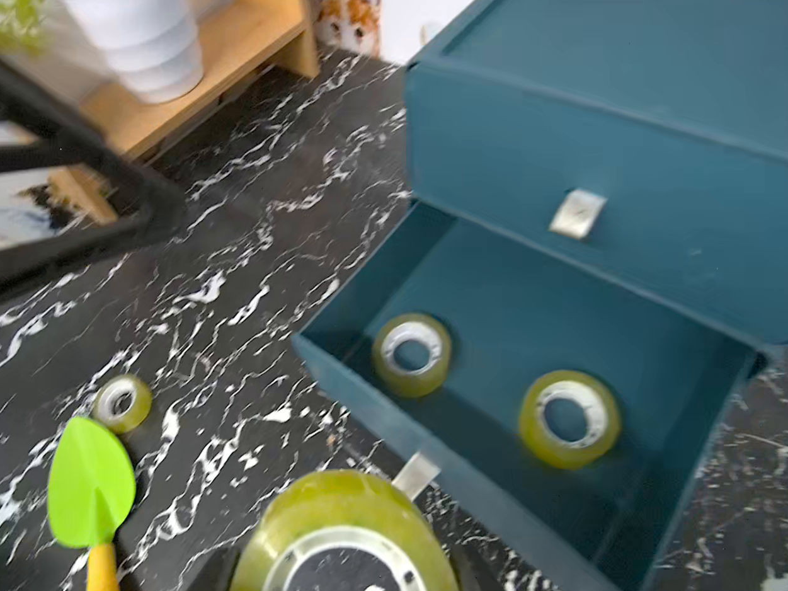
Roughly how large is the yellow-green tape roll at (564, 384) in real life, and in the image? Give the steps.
Actual span ≈ 5.2 cm
Edges: (534, 453), (603, 384)
Span in the image = √((603 − 534)² + (453 − 384)²) = 98 px
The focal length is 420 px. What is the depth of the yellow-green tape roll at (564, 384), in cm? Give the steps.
Depth = focal length × actual span / span in the image = 420 × 5.2 / 98 = 22.3 cm
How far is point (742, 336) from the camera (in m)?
0.180
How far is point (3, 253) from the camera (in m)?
0.130
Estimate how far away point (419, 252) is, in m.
0.304
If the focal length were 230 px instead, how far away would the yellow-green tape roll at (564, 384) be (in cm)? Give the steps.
Depth = focal length × actual span / span in the image = 230 × 5.2 / 98 = 12.2 cm
